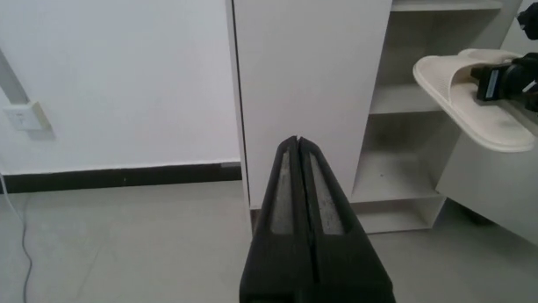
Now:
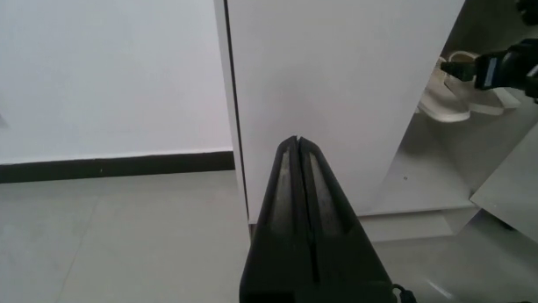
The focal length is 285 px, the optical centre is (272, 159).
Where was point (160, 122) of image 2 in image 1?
[178, 137]
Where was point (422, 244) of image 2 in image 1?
[398, 236]
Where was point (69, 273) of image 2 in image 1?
[97, 260]
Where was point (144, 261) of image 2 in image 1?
[160, 250]
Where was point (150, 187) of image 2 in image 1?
[166, 193]
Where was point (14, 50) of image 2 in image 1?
[75, 79]
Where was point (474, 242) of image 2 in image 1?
[442, 234]
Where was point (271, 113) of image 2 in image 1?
[266, 109]
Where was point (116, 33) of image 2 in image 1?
[151, 66]
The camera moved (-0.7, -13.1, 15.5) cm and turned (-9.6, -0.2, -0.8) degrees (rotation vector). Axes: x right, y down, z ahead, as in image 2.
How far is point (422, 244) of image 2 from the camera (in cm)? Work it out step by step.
Match in image 1: (398, 236)
Lens distortion: small
Corrected for the turn = (398, 236) rotated by (9.6, 0.2, 0.8) degrees = (395, 188)
Parallax in y = 188 - 244 = -56 px
Pixels from centre = 188 - 159 = 29 px
Depth = (focal length × move down - pixels from centre × move ahead) / parallax = (285 × (-13.1) - 29 × 15.5) / (-56) = (-3733.5 - 449.5) / (-56) = -4183 / (-56) = 74.7 cm
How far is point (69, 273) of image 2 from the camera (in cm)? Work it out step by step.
Match in image 1: (97, 260)
Lens distortion: small
Corrected for the turn = (97, 260) rotated by (9.6, 0.2, 0.8) degrees = (105, 206)
Parallax in y = 206 - 273 = -67 px
Pixels from centre = 206 - 159 = 47 px
Depth = (focal length × move down - pixels from centre × move ahead) / parallax = (285 × (-13.1) - 47 × 15.5) / (-67) = (-3733.5 - 728.5) / (-67) = -4462 / (-67) = 66.6 cm
